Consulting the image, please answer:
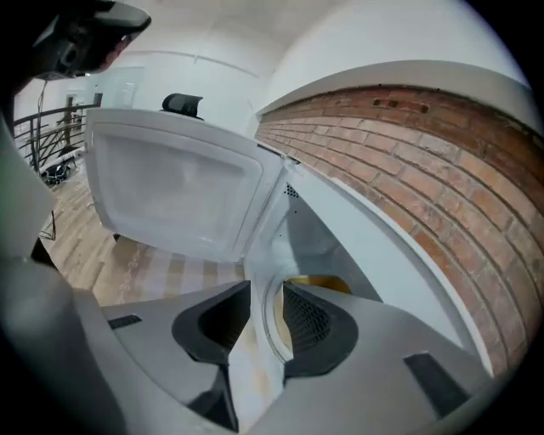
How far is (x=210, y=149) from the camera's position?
5.52 inches

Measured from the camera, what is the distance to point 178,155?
138 millimetres

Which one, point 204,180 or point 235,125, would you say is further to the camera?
point 235,125

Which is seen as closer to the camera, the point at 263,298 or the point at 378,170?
the point at 263,298

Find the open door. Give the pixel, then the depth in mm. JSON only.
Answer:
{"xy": [174, 191], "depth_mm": 169}

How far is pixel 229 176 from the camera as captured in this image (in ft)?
0.556

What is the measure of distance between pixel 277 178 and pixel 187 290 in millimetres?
255

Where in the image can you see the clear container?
(270, 314)

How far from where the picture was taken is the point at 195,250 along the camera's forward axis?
24.4 cm

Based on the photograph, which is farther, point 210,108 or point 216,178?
point 210,108

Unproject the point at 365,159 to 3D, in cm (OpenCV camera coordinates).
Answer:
(32.8, -20.3, 35.4)

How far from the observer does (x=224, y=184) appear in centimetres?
17.6

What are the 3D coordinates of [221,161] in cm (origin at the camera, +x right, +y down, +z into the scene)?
(-6.3, -7.4, 15.4)

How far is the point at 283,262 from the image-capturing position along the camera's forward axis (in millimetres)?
282

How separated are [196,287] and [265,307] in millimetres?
137

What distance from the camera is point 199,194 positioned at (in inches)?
7.06

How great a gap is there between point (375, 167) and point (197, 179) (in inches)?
18.77

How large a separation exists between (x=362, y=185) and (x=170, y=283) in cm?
56.9

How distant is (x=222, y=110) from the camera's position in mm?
1858
